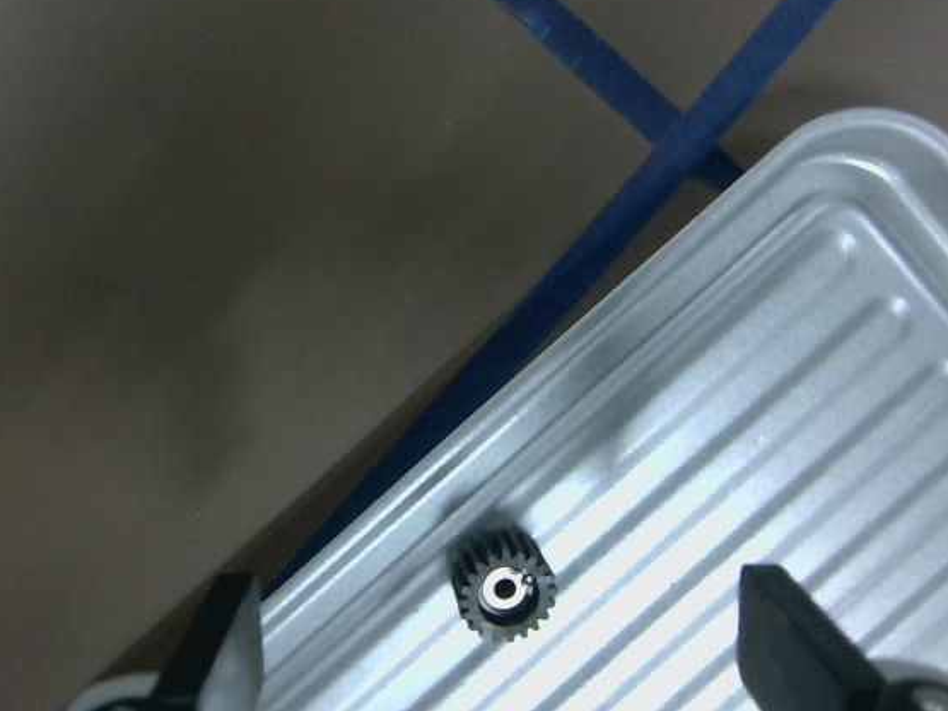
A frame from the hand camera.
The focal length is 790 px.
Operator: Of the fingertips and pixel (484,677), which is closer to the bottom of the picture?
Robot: pixel (484,677)
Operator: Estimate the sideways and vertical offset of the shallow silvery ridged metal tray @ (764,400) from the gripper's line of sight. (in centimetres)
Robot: 6.4 centimetres right / 3.3 centimetres up
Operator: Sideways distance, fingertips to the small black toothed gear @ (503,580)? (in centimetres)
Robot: 0.3 centimetres right
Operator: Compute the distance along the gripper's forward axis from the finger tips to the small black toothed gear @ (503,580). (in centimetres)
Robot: 1.4 centimetres
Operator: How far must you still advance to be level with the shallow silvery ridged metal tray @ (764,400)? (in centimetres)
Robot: 2.8 centimetres
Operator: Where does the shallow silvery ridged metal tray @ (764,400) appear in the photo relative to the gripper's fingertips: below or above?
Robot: above
